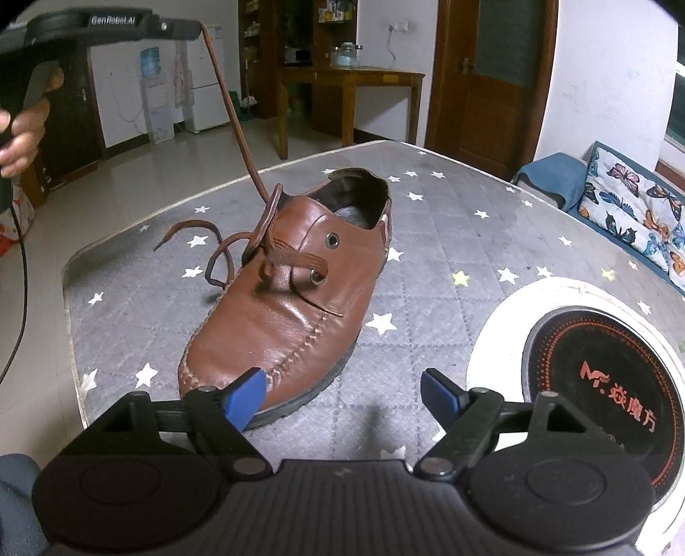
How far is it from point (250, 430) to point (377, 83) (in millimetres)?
2081

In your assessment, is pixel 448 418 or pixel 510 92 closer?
pixel 448 418

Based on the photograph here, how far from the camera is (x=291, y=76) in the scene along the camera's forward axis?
1862 millimetres

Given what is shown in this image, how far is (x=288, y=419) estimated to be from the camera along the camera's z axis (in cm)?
19.6

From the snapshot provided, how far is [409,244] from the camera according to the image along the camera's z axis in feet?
1.139

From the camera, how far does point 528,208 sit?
0.447m

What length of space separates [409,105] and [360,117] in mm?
560

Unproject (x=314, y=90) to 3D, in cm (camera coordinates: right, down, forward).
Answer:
(-29.8, -214.3, 279.2)

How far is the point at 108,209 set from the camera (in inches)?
75.41

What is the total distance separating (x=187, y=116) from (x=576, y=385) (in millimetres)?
4373

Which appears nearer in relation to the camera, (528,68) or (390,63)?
(528,68)

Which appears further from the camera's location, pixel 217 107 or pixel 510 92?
pixel 217 107

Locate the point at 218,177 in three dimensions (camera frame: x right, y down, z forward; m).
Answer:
(-0.944, -0.902, 2.170)

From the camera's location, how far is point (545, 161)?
3.689 feet

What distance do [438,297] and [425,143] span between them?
7.664 feet

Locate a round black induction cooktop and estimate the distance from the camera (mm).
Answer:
(600, 377), 218 mm

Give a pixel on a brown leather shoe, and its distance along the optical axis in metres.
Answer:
[296,308], 0.202 metres

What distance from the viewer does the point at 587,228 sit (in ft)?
1.385

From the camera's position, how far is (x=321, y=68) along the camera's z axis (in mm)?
1698
